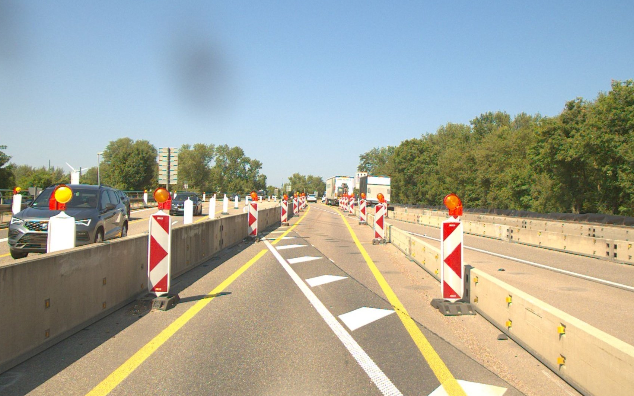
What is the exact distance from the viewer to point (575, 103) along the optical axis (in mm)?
43748

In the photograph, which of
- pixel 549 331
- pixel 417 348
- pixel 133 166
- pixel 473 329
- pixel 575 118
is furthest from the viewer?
pixel 133 166

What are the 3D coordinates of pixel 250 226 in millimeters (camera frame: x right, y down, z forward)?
(-2172, 891, 19539)

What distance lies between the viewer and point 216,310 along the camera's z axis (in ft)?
26.3

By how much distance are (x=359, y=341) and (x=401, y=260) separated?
822cm

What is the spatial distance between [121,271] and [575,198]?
137 ft

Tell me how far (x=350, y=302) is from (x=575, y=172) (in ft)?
130

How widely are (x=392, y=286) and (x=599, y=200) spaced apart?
3531cm

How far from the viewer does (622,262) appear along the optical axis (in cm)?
1477

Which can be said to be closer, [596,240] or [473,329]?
[473,329]

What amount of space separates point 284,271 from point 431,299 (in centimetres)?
384

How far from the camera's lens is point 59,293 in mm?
5925

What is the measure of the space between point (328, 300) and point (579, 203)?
39.8 m

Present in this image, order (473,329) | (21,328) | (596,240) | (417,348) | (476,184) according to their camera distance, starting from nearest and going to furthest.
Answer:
(21,328) < (417,348) < (473,329) < (596,240) < (476,184)

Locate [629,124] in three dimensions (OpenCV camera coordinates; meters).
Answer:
(19.54, -4.38, 37.81)

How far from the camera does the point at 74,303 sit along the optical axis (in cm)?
634

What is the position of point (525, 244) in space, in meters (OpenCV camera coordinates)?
(6.91, 1.46, 20.03)

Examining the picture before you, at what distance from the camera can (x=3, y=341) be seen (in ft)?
16.0

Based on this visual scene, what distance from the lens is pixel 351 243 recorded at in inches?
771

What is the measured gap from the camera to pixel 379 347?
6.31 meters

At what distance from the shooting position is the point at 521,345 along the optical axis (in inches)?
251

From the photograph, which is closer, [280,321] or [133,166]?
[280,321]

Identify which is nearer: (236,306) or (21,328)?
(21,328)
